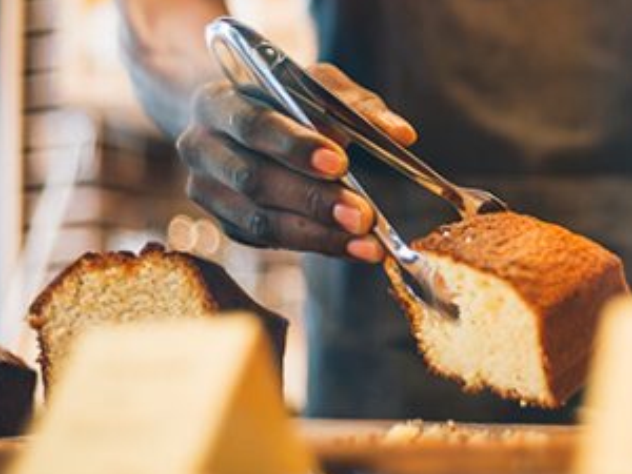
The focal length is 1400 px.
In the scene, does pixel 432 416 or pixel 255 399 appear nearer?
pixel 255 399

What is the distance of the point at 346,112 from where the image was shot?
1048 millimetres

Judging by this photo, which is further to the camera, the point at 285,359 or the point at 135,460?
the point at 285,359

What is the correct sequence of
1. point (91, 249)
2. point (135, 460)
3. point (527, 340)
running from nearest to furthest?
1. point (135, 460)
2. point (527, 340)
3. point (91, 249)

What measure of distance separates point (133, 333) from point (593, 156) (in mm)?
407

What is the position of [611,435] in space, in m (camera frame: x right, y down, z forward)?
(0.13, 0.09, 0.62)

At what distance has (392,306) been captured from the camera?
1053 millimetres

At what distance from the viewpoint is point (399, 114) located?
1060 millimetres

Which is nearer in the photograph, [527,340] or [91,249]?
[527,340]

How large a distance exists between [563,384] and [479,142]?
19 cm

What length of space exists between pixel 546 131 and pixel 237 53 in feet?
0.83

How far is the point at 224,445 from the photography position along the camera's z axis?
26.5 inches

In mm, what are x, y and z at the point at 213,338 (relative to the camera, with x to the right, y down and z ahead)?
(-50, 50, 704)

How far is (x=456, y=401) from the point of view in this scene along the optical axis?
104 cm

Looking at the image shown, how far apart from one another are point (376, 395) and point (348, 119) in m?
0.22

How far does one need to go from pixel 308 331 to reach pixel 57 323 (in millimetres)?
214

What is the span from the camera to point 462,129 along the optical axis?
104 centimetres

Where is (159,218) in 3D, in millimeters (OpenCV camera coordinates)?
(-126, -15, 1155)

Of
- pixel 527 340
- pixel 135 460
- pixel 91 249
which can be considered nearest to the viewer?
pixel 135 460

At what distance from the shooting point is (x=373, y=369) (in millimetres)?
1092

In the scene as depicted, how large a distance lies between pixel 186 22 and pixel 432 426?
1.27 ft

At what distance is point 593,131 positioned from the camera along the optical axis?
1.01 m

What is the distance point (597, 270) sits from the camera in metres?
0.97
